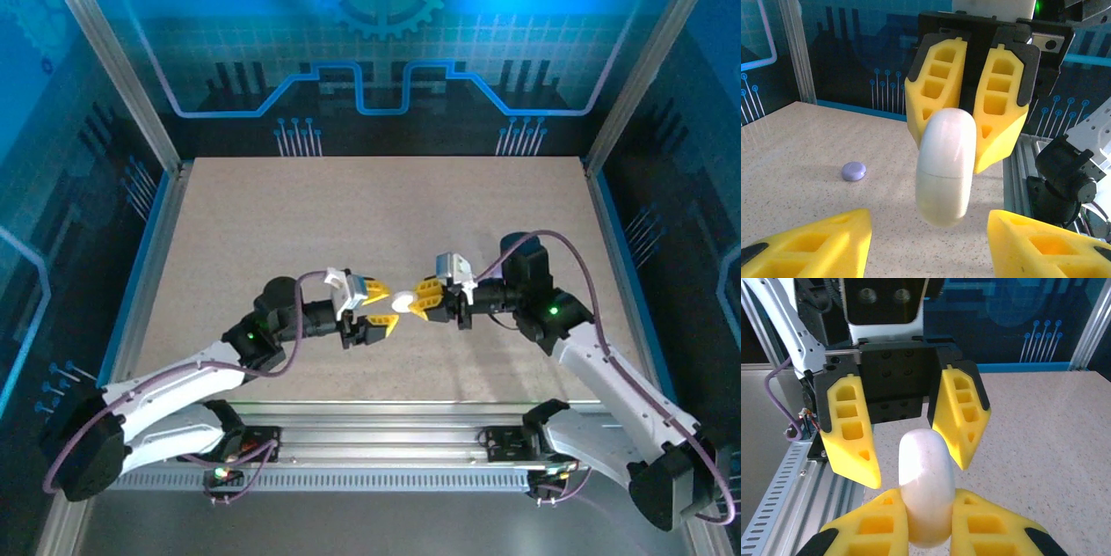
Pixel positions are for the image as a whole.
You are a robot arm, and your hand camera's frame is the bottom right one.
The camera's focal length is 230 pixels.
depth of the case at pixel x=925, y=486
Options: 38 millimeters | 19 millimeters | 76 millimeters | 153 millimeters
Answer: 76 millimeters
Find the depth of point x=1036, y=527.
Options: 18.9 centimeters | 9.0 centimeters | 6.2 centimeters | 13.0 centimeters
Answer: 6.2 centimeters
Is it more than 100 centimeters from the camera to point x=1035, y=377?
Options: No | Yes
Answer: No
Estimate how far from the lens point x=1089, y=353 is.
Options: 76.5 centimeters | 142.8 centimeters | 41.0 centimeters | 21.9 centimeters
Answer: 76.5 centimeters
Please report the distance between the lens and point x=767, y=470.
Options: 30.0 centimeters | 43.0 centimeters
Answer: 43.0 centimeters
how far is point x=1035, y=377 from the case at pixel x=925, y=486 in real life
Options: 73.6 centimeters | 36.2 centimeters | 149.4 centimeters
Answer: 73.6 centimeters
